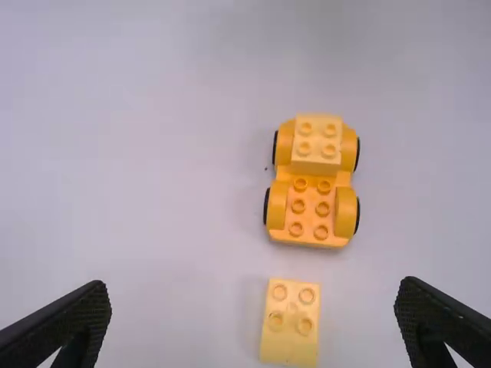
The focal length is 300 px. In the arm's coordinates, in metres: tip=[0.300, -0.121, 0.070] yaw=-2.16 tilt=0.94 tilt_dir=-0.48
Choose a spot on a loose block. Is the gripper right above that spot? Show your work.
Loose block: at (291, 330)
Going straight down, the gripper lands at: (276, 316)
Gap right in the image ≈ 0.008 m
Gap up in the image ≈ -0.008 m
Image right, in the arm's axes = (cos(yaw), sin(yaw)) = (cos(-2.16), sin(-2.16)) = (-0.556, -0.831)
Image up, in the arm's axes = (-sin(yaw), cos(yaw)) = (0.831, -0.556)
Move = gap right × image right + gap up × image up = 0.008 × (-0.556, -0.831) + (-0.008) × (0.831, -0.556) = (-0.011, -0.002) m
Goal = tip + move = (0.300, -0.121) + (-0.011, -0.002) = (0.289, -0.123) m
Distance to move = √((-0.011)² + (-0.002)²) = 0.011 m
Lined up (within 0.02 m)? 0.011 < 0.02, so yes
